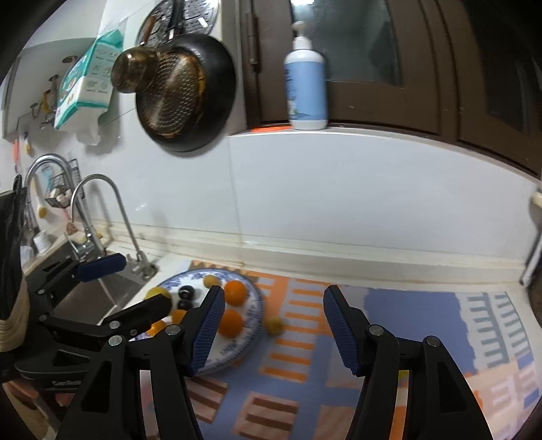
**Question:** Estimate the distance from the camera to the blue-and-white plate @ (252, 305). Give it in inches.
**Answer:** The distance from the camera to the blue-and-white plate @ (252, 305) is 12.2 in.

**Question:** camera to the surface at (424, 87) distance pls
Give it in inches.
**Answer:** The image puts the surface at (424, 87) at a depth of 8.8 in.

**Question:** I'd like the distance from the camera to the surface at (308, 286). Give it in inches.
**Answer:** Relative to the camera, the surface at (308, 286) sits at a depth of 13.6 in.

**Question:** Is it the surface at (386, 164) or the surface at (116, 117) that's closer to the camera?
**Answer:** The nearer to the camera, of the surface at (386, 164) and the surface at (116, 117), is the surface at (386, 164).

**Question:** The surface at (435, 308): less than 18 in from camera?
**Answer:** yes

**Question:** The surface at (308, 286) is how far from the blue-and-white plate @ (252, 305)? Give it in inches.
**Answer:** The blue-and-white plate @ (252, 305) and the surface at (308, 286) are 4.0 in apart.

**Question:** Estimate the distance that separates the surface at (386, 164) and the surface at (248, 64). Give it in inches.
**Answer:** A straight line from the surface at (386, 164) to the surface at (248, 64) would be 11.6 in long.

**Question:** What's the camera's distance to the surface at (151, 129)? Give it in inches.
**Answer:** The camera depth at the surface at (151, 129) is 11.5 in.

